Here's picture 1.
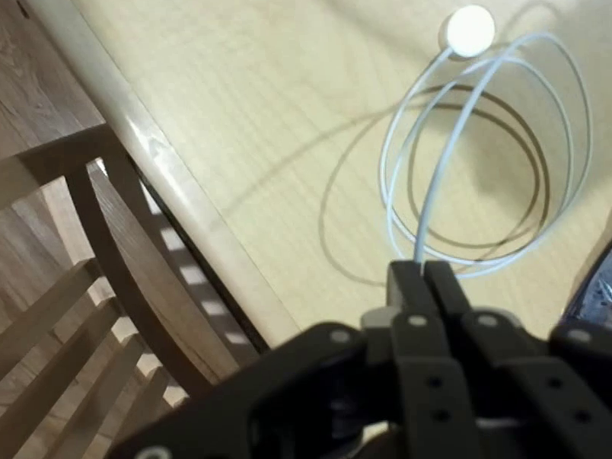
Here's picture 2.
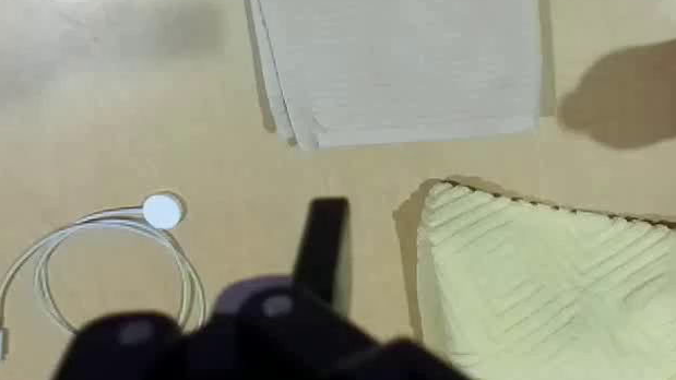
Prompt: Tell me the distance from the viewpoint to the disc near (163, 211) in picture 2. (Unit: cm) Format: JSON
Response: {"answer_cm": 60.6}

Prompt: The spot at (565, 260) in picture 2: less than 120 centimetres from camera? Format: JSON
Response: {"answer": true}

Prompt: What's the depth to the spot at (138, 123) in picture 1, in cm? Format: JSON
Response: {"answer_cm": 32.0}

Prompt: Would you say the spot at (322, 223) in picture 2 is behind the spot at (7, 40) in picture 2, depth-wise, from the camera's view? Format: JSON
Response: {"answer": false}

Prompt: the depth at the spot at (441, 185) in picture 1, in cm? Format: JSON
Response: {"answer_cm": 34.3}

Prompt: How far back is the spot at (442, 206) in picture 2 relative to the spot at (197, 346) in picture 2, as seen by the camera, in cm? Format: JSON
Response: {"answer_cm": 42.7}

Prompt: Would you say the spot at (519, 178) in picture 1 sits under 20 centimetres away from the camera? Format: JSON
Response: {"answer": false}

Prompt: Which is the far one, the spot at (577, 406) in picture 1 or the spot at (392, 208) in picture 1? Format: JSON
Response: {"answer": "spot at (392, 208) in picture 1"}

